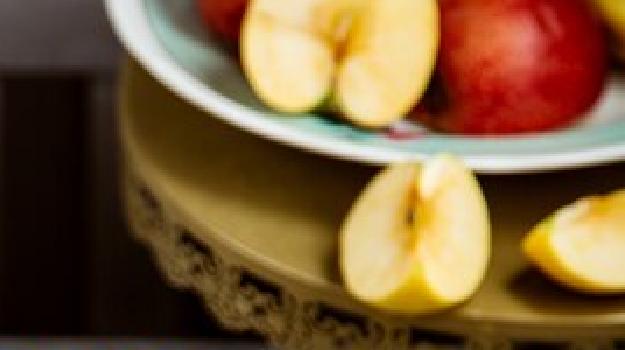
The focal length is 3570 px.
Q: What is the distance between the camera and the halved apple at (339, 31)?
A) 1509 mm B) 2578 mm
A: A
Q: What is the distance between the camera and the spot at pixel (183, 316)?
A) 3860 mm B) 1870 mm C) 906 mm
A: B
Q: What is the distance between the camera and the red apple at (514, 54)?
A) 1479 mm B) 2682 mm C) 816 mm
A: A
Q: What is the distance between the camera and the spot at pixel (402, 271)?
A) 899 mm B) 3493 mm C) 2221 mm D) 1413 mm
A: D
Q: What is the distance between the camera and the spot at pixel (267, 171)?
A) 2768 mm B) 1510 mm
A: B
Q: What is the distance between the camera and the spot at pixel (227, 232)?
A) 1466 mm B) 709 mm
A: A
